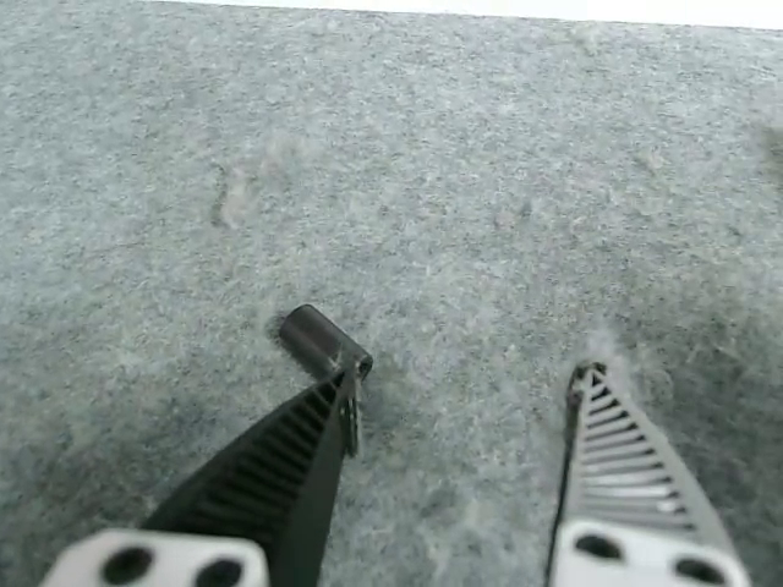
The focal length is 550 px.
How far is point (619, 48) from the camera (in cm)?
36.7
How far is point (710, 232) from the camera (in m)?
0.259
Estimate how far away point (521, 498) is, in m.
0.180
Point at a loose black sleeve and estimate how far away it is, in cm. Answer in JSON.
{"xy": [321, 341], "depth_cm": 20.2}
